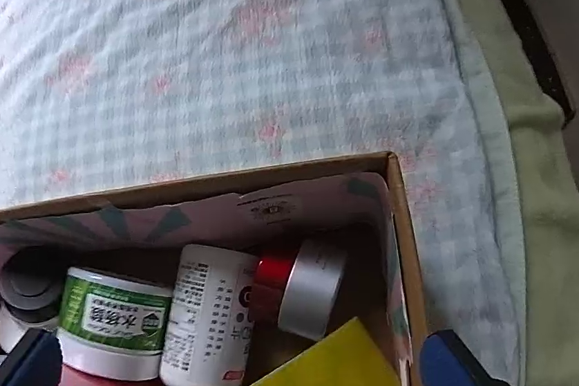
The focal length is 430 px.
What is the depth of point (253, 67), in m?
0.298
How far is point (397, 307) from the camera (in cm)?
18.2
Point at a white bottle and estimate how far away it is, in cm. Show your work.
Pixel: (209, 332)
Edge pixels: (166, 333), (249, 346)
Apparent size = √((249 − 166)² + (346 − 333)²) = 84 px
Physical size ≈ 4.6 cm
Depth = focal length × physical size ÷ apparent size = 430 × 4.6 ÷ 84 = 23.5 cm
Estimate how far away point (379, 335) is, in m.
0.228
